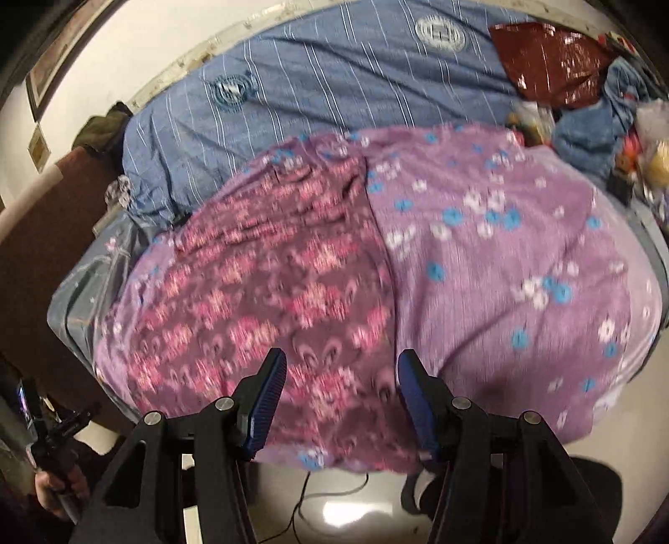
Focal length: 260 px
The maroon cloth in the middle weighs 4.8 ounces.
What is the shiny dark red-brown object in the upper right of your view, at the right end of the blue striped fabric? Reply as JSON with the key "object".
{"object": "plastic bag"}
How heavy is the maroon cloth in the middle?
4.8 ounces
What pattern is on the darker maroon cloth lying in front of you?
Pink flowers
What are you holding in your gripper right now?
Nothing, it's empty
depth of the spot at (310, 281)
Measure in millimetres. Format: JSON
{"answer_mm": 303}
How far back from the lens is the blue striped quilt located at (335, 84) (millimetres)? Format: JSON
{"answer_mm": 469}
